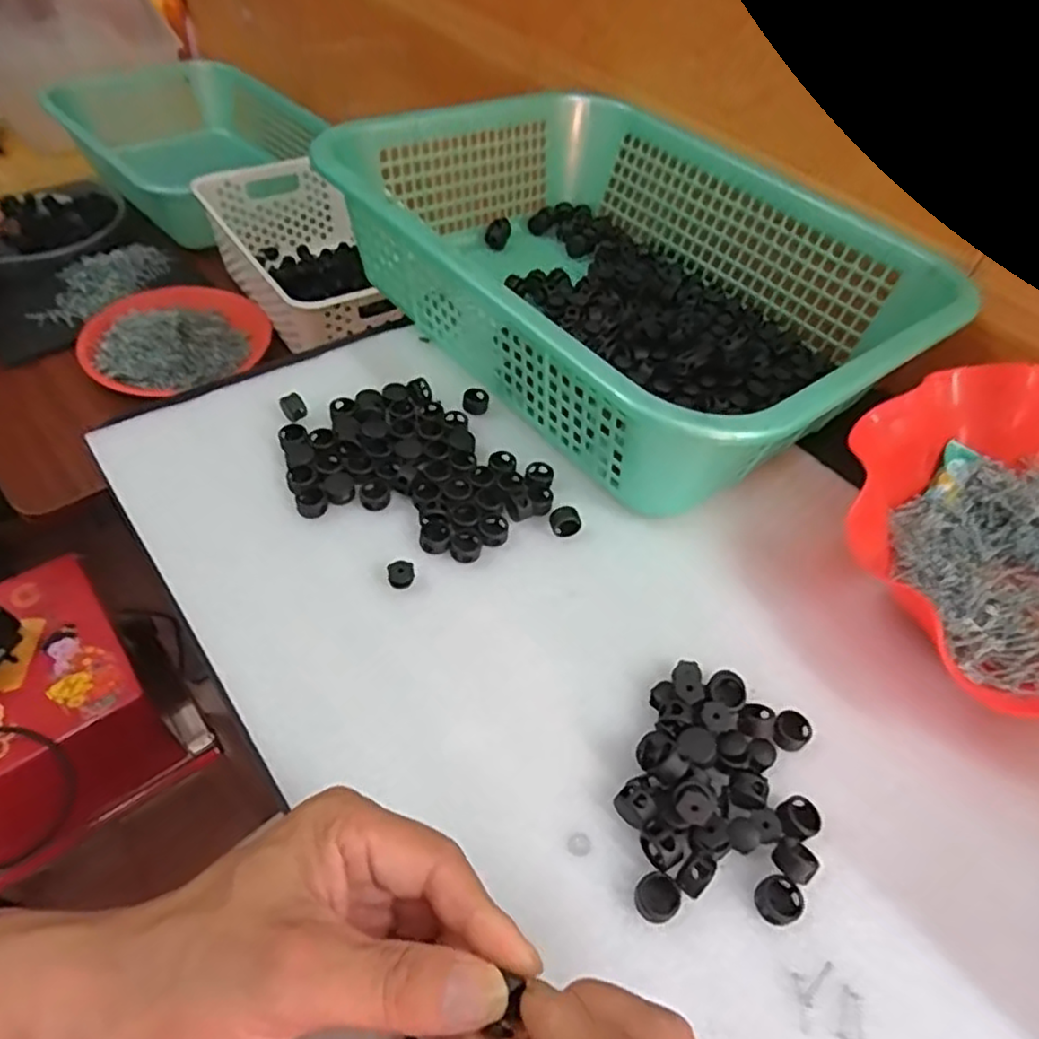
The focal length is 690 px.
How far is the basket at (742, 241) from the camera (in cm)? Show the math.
Edges: (311, 144), (848, 409)
True size ≈ 42.4 cm
Apparent size = √((848 − 311)² + (409 − 144)²) = 599 px
Distance from the camera = focal length × true size / apparent size = 690 × 42.4 / 599 = 48.8 cm
